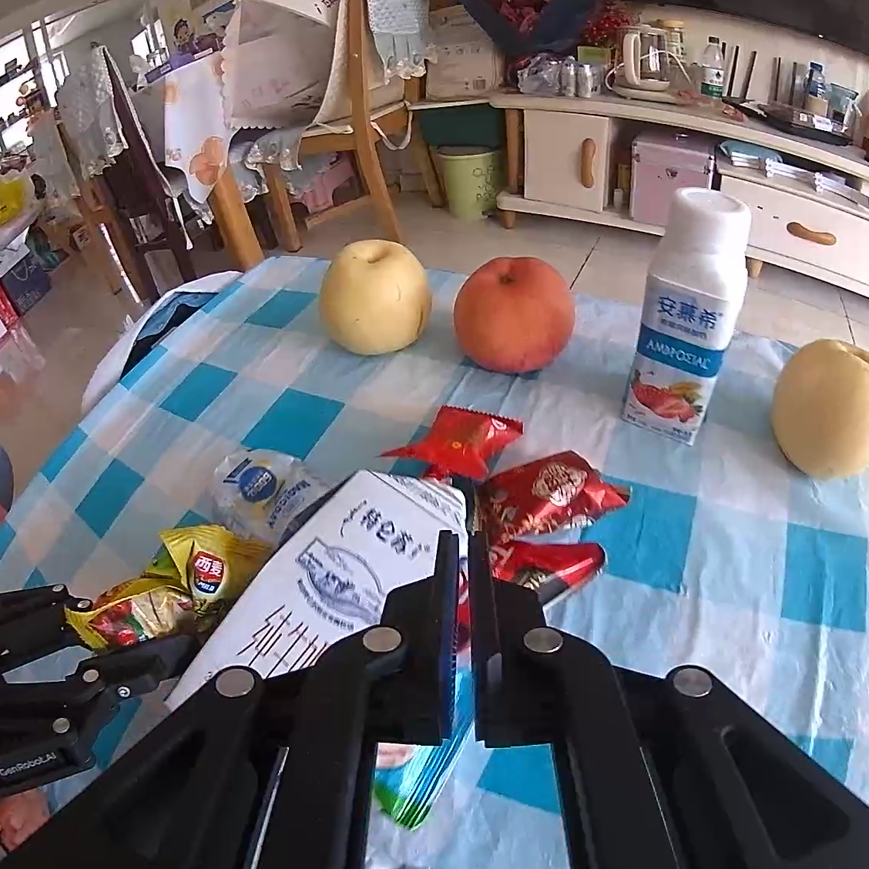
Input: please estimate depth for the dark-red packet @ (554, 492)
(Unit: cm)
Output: 20.8 cm
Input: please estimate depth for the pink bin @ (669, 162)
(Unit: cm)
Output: 98.3 cm
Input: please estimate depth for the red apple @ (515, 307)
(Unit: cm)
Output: 26.8 cm
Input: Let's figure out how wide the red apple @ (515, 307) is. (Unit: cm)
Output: 7.4 cm
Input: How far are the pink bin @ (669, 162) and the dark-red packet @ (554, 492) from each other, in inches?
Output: 44.9 in
